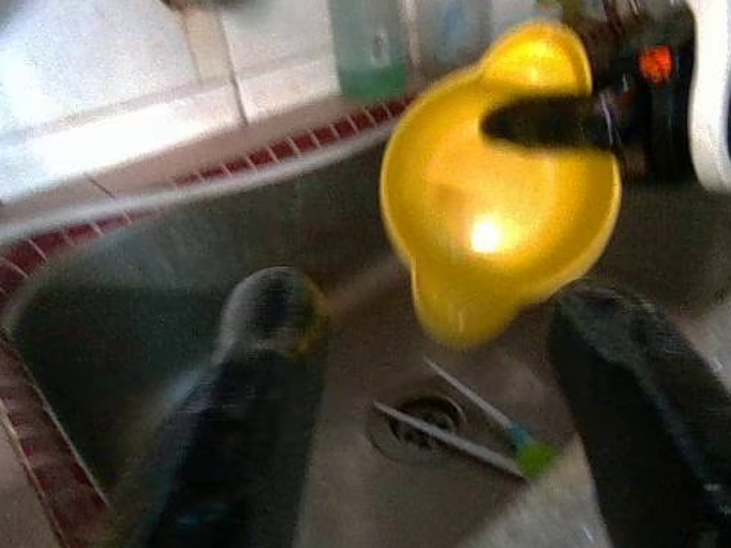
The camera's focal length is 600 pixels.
From the viewpoint, pixel 62,72 is farther than pixel 712,437 by approximately 35cm.
Comparing how far pixel 160,369 and pixel 35,500 are from the camera, the farther is pixel 160,369.
Looking at pixel 69,497 and pixel 245,364, what sits nearer the lens is pixel 245,364.
The distance from pixel 62,72 to pixel 107,257 is 14cm.
As the crow flies, pixel 712,437 to pixel 245,364 is 6cm.
